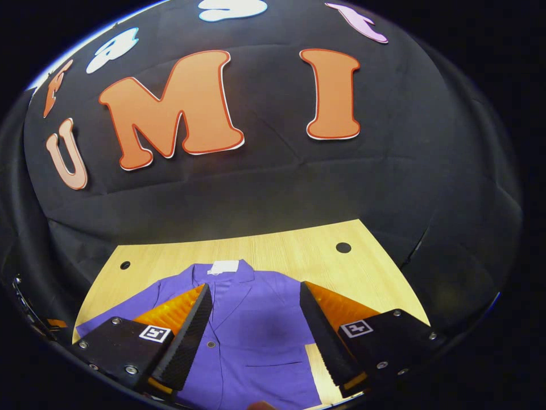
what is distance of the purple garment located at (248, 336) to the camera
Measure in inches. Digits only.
12.0

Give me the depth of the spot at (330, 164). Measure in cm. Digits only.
49.0

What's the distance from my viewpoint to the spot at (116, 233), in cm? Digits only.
52.6

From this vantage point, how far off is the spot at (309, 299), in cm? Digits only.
12.4

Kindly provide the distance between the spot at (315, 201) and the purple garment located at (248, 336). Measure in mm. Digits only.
480

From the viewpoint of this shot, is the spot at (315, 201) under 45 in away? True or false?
true

